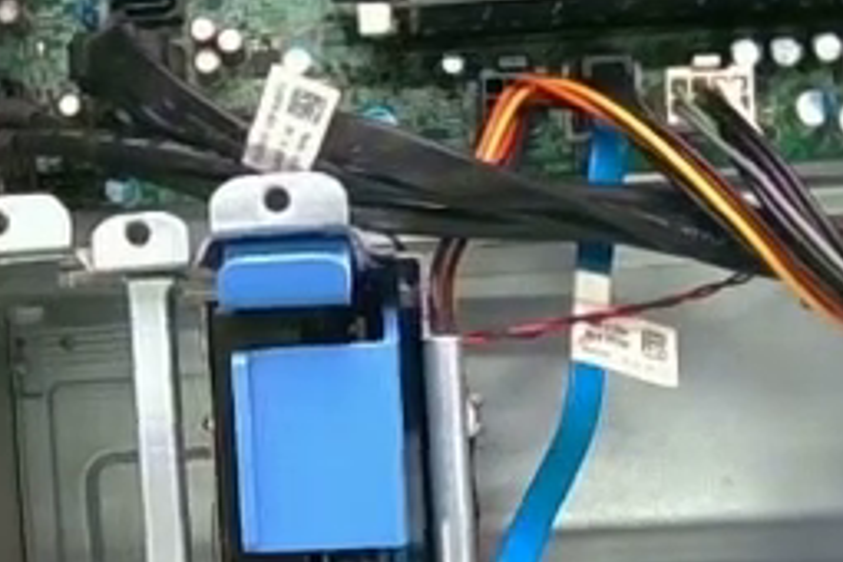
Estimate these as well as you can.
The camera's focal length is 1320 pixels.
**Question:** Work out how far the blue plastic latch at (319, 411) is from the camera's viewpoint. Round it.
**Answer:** 17 centimetres

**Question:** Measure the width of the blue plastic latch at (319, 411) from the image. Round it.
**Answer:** 2 centimetres

